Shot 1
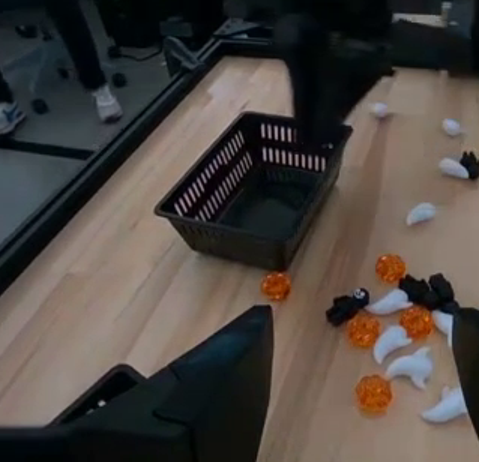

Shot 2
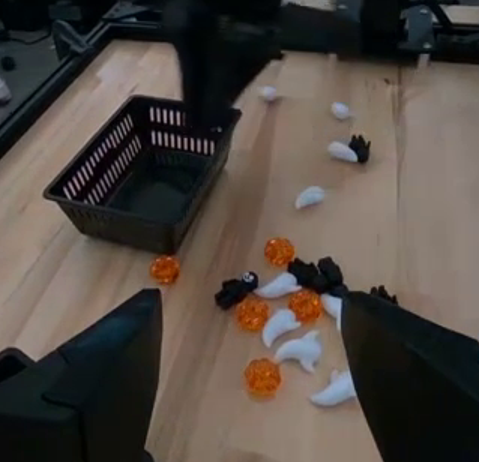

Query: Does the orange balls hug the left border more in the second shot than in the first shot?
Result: yes
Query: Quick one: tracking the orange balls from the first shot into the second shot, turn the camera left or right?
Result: left
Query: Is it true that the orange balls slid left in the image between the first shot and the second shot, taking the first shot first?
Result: yes
